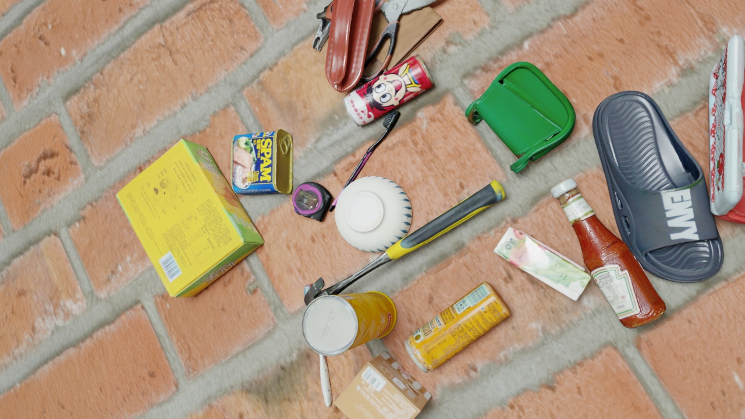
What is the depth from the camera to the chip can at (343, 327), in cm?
70.4
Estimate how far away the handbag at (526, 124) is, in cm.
74.7
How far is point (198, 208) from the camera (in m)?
0.839
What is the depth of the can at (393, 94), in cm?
80.7
